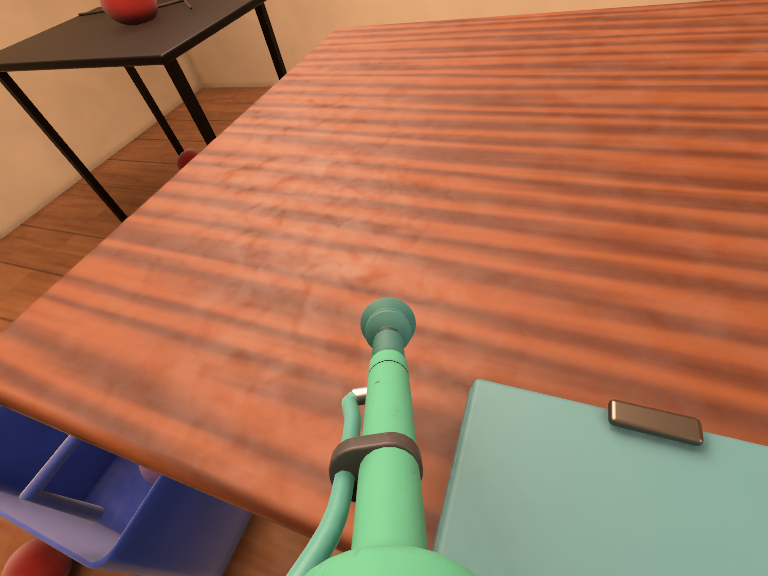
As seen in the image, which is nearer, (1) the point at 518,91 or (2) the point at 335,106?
(1) the point at 518,91

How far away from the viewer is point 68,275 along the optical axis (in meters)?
0.454

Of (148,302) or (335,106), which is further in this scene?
(335,106)

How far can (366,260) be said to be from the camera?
0.391 metres

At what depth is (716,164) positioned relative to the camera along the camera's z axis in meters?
0.401

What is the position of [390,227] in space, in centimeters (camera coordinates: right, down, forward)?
(0.7, -6.5, 41.8)

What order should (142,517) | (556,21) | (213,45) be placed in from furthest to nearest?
1. (213,45)
2. (556,21)
3. (142,517)

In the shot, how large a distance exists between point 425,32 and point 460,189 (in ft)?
1.786

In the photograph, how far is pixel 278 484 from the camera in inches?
10.39

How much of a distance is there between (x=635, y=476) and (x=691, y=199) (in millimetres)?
303

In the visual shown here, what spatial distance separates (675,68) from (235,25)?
2.694 m

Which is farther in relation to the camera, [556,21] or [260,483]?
[556,21]

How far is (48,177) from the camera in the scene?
6.840 feet

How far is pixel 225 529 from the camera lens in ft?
2.737

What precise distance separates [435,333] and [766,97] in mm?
511

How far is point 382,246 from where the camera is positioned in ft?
1.315

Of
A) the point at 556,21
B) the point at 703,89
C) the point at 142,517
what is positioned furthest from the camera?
the point at 556,21

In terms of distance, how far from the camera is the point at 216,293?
1.295ft

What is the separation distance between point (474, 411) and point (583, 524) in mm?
74

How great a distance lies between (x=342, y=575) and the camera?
0.064m

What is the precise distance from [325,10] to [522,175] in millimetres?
2332

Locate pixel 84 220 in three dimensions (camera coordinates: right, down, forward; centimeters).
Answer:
(-148.7, -33.5, 192.8)

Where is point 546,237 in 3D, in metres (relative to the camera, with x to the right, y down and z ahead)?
(0.156, -0.048, 0.372)
